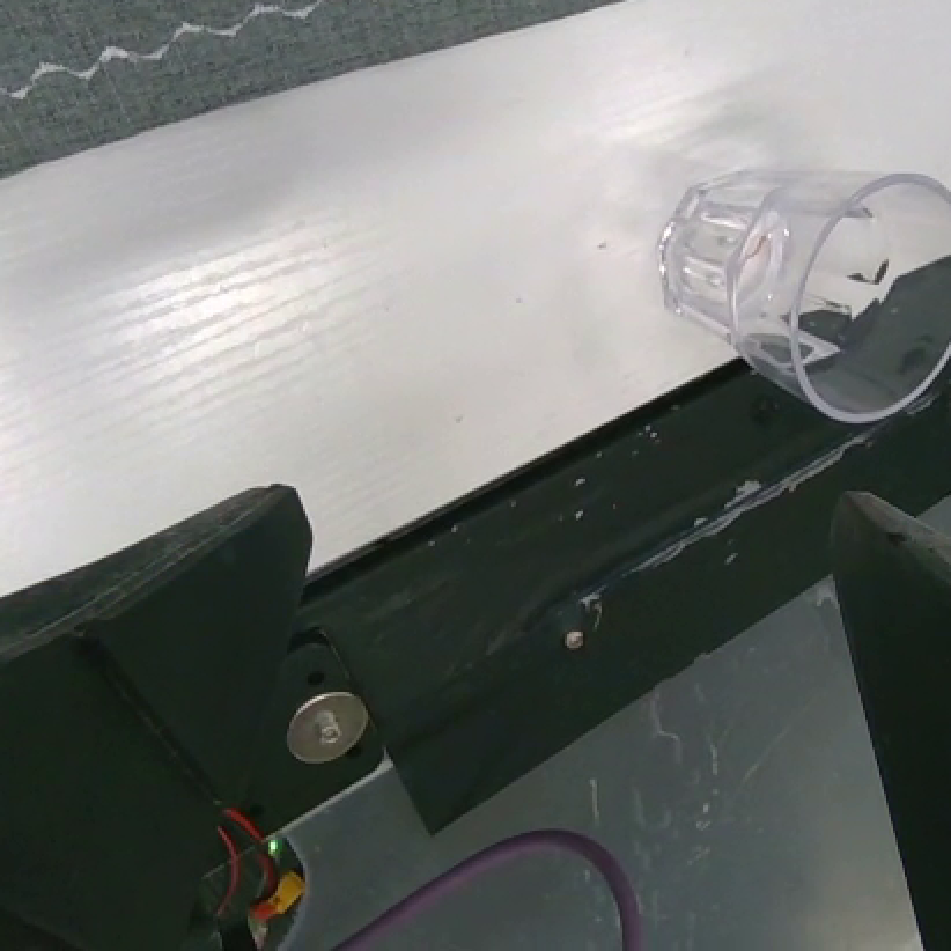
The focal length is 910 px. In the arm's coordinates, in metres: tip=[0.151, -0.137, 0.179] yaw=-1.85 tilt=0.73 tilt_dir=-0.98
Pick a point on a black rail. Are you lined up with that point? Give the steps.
Black rail: pixel (767, 466)
Spot straight below the gripper: (316, 292)
Error right in the image: about 0.193 m
Error up in the image: about -0.103 m
Image right, in the arm's axes = (cos(yaw), sin(yaw)) = (cos(-1.85), sin(-1.85)) = (-0.276, -0.961)
Image up, in the arm's axes = (-sin(yaw), cos(yaw)) = (0.961, -0.276)
Move = error right * image right + error up * image up = 0.193 * (-0.276, -0.961) + (-0.103) * (0.961, -0.276) = (-0.152, -0.157) m
New position = tip + move = (0.151, -0.137) + (-0.152, -0.157) = (-0.001, -0.294) m
Distance to move = sqrt((-0.152)^2 + (-0.157)^2) = 0.219 m
Lined up (within 0.02 m)? 0.219 >= 0.02, so no
